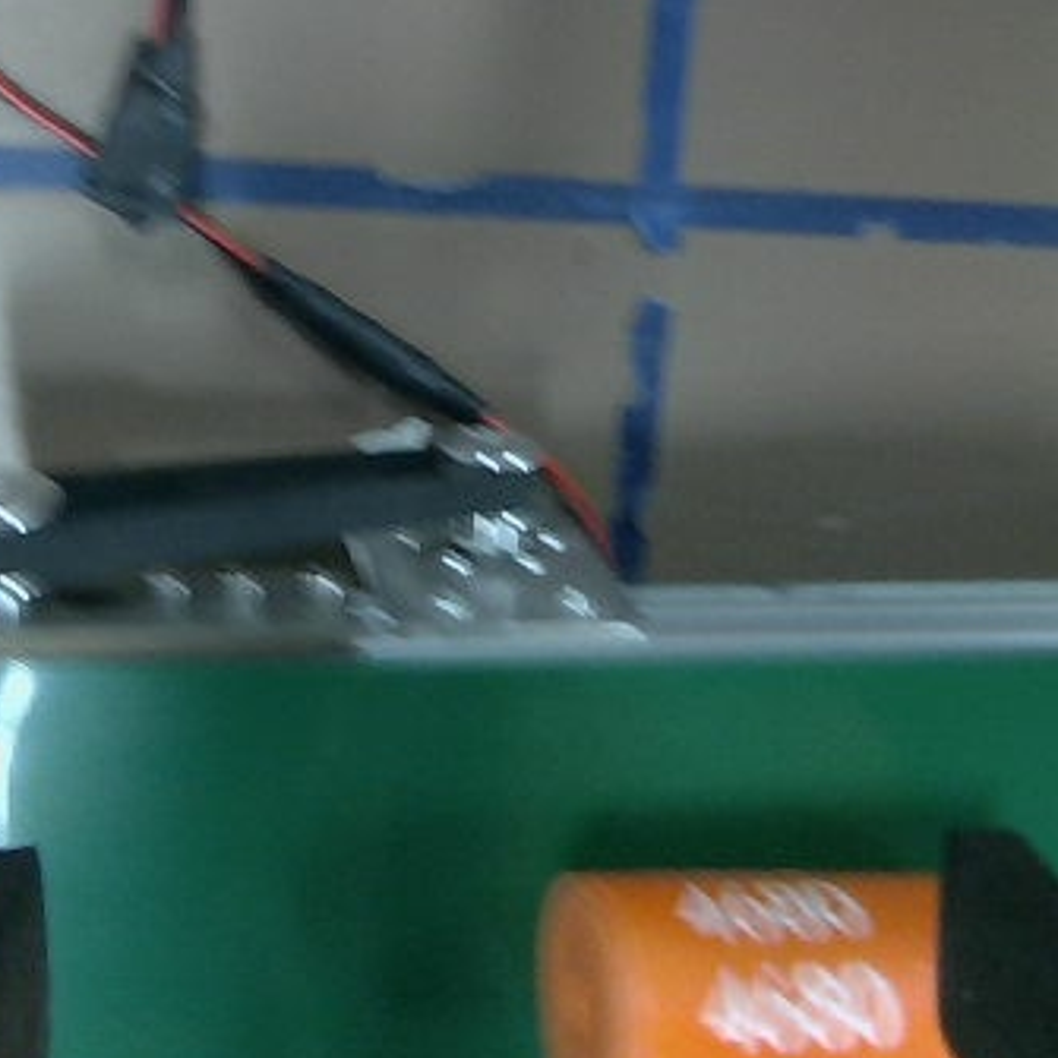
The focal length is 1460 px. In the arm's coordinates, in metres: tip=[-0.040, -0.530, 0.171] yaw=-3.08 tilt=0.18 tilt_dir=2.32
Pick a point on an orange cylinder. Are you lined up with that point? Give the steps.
Orange cylinder: pixel (690, 986)
Spot straight below the gripper: (331, 412)
Gap right in the picture ≈ 0.054 m
Gap up in the picture ≈ -0.079 m
Picture right, in the arm's axes = (cos(yaw), sin(yaw)) = (cos(-3.08), sin(-3.08)) = (-0.998, -0.062)
Picture up, in the arm's axes = (-sin(yaw), cos(yaw)) = (0.062, -0.998)
Move = gap right × picture right + gap up × picture up = 0.054 × (-0.998, -0.062) + (-0.079) × (0.062, -0.998) = (-0.059, 0.075) m
Target = tip + move = (-0.040, -0.530) + (-0.059, 0.075) = (-0.099, -0.455) m
Length of the move = √((-0.059)² + 0.075²) = 0.095 m
Lined up (within 0.02 m)? 0.095 ≥ 0.02, so no
